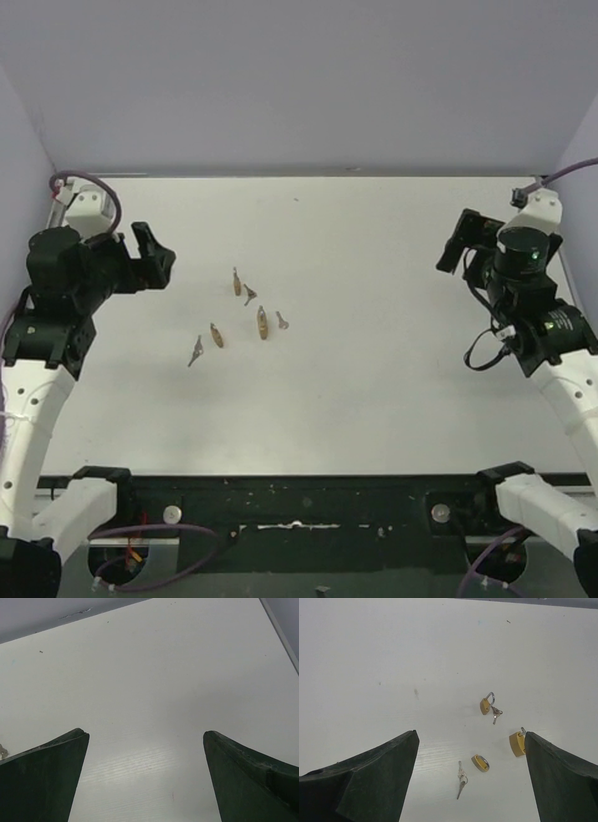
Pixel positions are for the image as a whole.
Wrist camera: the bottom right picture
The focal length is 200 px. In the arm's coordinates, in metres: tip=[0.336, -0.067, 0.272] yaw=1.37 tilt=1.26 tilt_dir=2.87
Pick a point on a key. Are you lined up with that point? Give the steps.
Key: pixel (495, 713)
Going straight down, the gripper lands at: (444, 768)
Error right in the picture ≈ 0.105 m
Error up in the picture ≈ 0.122 m
Picture right, in the arm's axes = (cos(yaw), sin(yaw)) = (cos(1.37), sin(1.37)) = (0.199, 0.980)
Picture up, in the arm's axes = (-sin(yaw), cos(yaw)) = (-0.980, 0.199)
Move = error right · picture right + error up · picture up = 0.105 · (0.199, 0.980) + 0.122 · (-0.980, 0.199) = (-0.099, 0.127) m
Goal = tip + move = (0.336, -0.067) + (-0.099, 0.127) = (0.237, 0.060) m
Length of the move = √((-0.099)² + 0.127²) = 0.161 m
Lined up (within 0.02 m)? 0.161 ≥ 0.02, so no
